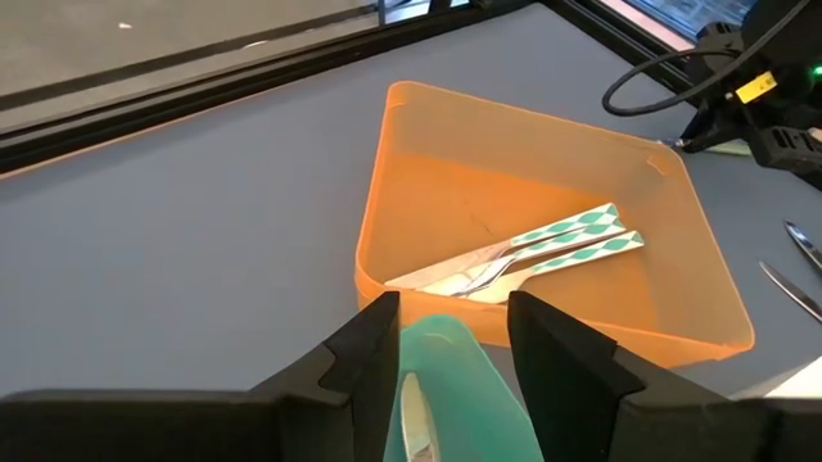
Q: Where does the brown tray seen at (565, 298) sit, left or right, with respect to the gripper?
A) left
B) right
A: B) right
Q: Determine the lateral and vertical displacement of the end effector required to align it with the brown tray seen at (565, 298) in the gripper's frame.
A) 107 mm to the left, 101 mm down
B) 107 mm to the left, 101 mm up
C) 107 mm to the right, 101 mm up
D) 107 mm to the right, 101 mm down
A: D) 107 mm to the right, 101 mm down
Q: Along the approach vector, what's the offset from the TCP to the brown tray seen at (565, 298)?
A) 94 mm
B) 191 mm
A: B) 191 mm
